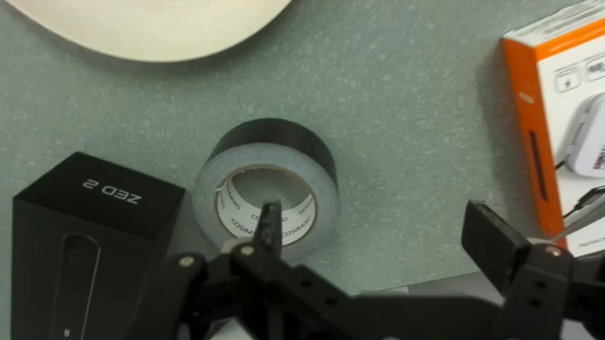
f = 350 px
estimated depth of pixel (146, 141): 30.1 cm
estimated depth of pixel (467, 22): 24.7 cm
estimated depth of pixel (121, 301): 29.0 cm
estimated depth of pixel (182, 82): 27.4 cm
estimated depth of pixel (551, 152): 25.1 cm
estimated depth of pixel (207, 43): 23.2 cm
